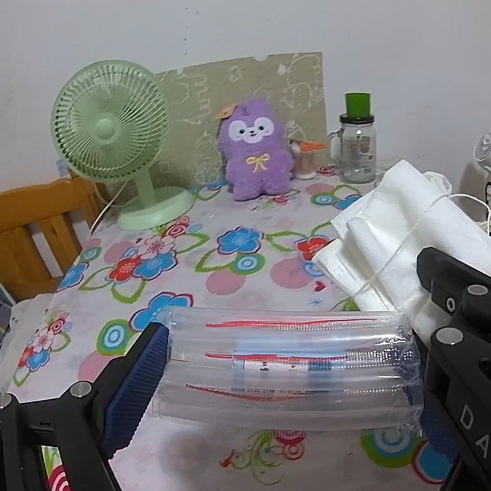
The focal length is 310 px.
If the purple plush toy located at x=251, y=132 were in the middle of the frame, which direction, right or left, would the camera turn to put the green desk fan located at x=110, y=111 there instead? left
Would shifting the green desk fan located at x=110, y=111 a little to the left in the picture bring it closer to the purple plush toy located at x=251, y=132 there? no
If the camera moved only as far as the green desk fan located at x=110, y=111 is away, would it still fall short of the purple plush toy located at x=251, y=132? yes
